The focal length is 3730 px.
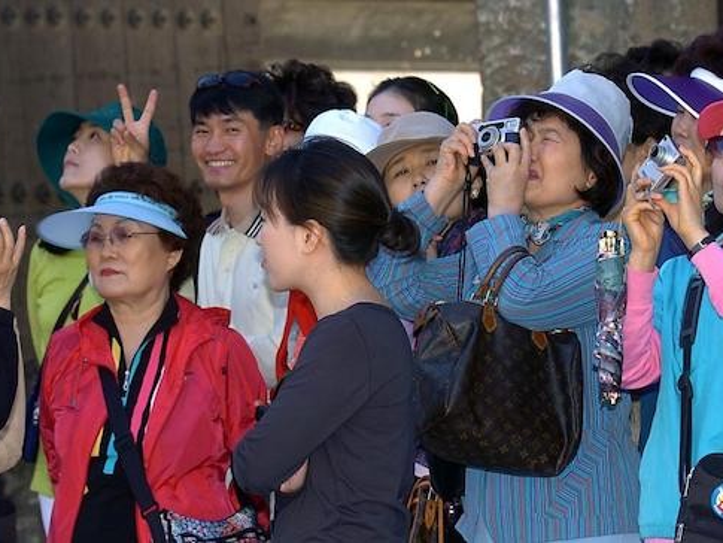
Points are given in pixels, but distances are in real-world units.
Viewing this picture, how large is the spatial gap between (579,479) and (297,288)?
1063 mm

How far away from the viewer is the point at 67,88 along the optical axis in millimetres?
16177

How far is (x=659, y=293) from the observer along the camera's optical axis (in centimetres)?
876

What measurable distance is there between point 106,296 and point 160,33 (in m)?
5.97

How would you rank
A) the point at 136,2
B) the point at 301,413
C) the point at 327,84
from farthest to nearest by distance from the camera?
the point at 136,2
the point at 327,84
the point at 301,413

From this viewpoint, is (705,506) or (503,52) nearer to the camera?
(705,506)

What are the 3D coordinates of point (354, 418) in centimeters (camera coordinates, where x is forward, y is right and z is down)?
(791, -2, 31)

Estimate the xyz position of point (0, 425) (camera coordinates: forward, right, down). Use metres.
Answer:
(8.67, -0.84, 0.36)

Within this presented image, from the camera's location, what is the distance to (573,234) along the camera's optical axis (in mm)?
9335

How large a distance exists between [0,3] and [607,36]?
271 centimetres

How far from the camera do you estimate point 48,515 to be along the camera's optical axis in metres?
11.6

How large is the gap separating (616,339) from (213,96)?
3.75 meters

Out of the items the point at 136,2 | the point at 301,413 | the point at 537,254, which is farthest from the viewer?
the point at 136,2

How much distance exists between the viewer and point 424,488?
9.63 m

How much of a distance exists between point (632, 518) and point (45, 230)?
2814mm

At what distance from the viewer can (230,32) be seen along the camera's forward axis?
1674 cm

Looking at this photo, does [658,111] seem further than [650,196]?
Yes

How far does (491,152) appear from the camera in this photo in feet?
30.9

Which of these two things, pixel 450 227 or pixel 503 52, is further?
pixel 503 52

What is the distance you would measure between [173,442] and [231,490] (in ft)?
0.78

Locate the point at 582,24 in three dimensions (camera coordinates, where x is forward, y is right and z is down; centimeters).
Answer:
(1502, 89, -99)

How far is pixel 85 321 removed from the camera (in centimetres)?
1062

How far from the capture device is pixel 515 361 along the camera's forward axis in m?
8.96
